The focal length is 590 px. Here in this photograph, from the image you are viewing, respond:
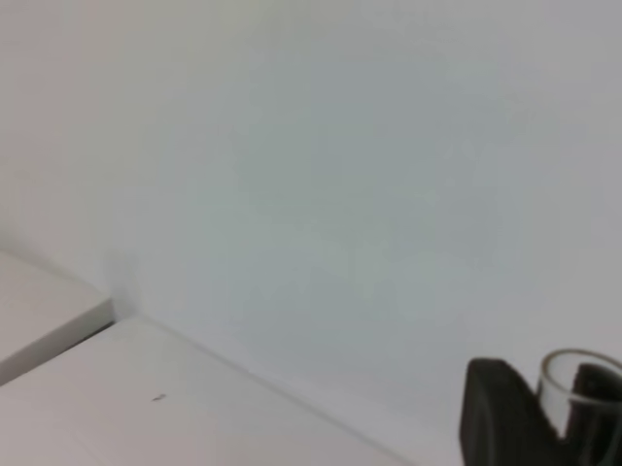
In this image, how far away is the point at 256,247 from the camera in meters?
0.52

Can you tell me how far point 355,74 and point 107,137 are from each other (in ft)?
1.01

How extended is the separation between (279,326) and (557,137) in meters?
0.30

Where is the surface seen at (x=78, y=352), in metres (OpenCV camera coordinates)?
(-0.239, 0.110, 0.640)

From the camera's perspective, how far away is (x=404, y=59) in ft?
1.20

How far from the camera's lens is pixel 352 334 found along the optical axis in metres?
0.49

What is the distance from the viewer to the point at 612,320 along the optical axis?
351 millimetres

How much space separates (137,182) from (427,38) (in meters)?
0.34

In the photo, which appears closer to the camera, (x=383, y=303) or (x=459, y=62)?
(x=459, y=62)

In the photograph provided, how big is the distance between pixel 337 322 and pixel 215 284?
5.83 inches

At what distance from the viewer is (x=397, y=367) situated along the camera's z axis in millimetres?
472

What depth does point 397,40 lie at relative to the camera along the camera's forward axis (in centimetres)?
36.5

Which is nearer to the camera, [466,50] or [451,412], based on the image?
[466,50]

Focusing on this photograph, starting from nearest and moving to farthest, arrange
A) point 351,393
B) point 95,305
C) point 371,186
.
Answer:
point 371,186 → point 351,393 → point 95,305

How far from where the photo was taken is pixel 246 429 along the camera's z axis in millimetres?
537

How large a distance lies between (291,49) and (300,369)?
0.28 m

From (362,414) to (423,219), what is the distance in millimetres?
203

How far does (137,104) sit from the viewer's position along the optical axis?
1.793 feet

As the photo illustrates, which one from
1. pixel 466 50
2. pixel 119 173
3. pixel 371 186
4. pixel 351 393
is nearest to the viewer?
pixel 466 50

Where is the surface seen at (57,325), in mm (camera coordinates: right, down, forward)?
(-281, 87, 689)

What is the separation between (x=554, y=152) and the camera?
0.33 m

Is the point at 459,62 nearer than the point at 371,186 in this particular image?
Yes

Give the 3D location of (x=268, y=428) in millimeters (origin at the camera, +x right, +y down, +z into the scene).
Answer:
(-29, 162, 538)
